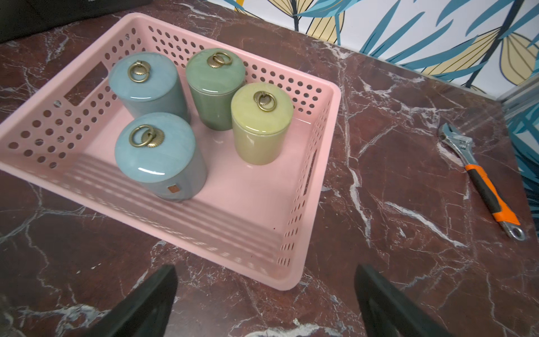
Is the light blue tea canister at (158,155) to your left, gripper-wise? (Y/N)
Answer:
Y
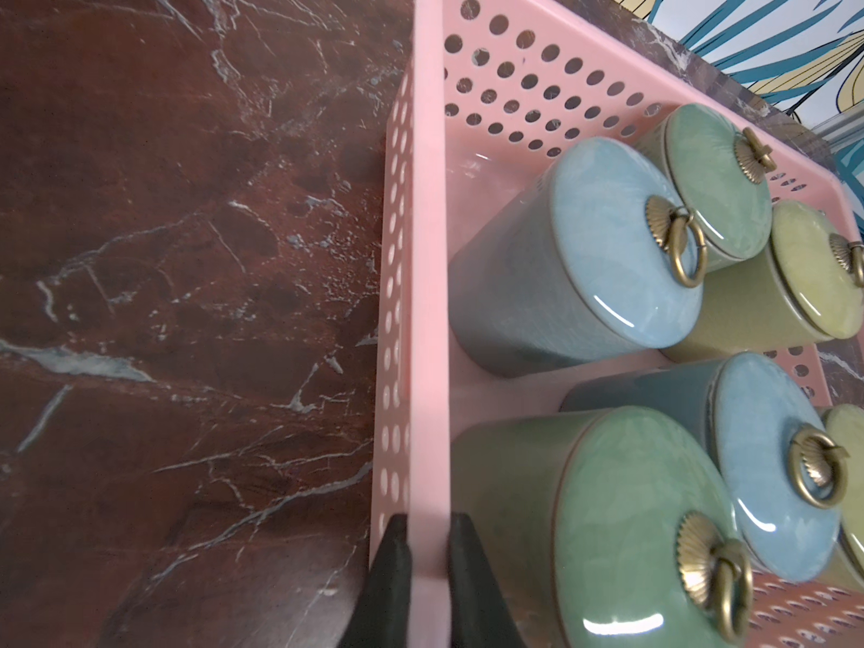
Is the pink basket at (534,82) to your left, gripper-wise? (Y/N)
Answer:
N
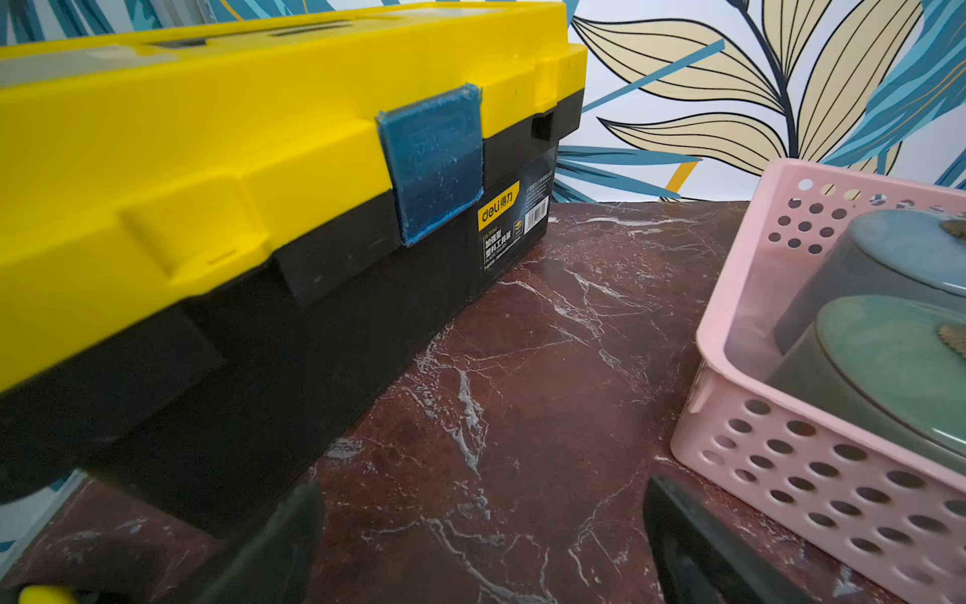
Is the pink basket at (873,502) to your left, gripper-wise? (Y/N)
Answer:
N
